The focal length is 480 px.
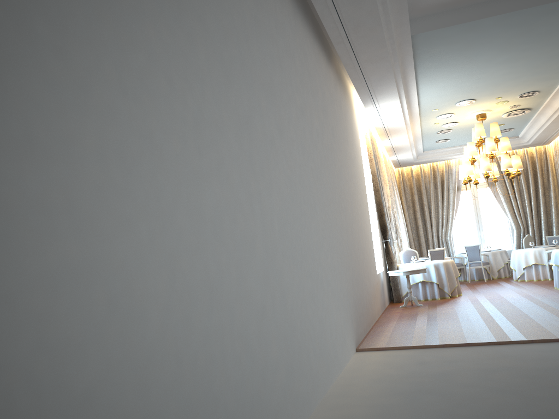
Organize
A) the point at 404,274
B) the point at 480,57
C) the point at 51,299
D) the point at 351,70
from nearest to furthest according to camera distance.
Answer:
the point at 51,299 < the point at 351,70 < the point at 480,57 < the point at 404,274

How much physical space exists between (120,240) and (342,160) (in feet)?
18.8

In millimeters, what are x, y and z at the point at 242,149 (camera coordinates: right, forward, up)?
(-251, 3255, 402)

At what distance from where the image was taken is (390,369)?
516 cm

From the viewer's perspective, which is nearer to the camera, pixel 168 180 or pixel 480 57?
pixel 168 180

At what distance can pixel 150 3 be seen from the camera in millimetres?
2328

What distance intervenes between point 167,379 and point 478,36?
7.29 metres

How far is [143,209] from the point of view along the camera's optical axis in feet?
6.66

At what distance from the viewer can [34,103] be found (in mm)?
1523

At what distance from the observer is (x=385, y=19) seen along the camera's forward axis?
613 centimetres

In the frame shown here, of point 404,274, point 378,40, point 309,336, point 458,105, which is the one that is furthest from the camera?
point 458,105

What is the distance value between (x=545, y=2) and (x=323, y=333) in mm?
5501

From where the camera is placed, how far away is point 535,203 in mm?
15790

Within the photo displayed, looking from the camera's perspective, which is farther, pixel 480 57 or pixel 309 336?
pixel 480 57

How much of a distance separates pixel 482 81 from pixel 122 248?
9355 mm

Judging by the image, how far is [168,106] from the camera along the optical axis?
2.36 metres

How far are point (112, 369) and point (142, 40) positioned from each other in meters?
1.43

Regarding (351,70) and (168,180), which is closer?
(168,180)

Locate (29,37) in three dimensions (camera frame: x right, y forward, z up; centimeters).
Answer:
(-80, 154, 55)

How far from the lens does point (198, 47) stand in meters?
2.80

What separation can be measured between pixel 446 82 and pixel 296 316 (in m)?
7.12

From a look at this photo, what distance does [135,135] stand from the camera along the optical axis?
2.05 meters

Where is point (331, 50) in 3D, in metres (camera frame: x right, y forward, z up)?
(0.84, 7.83, 2.57)
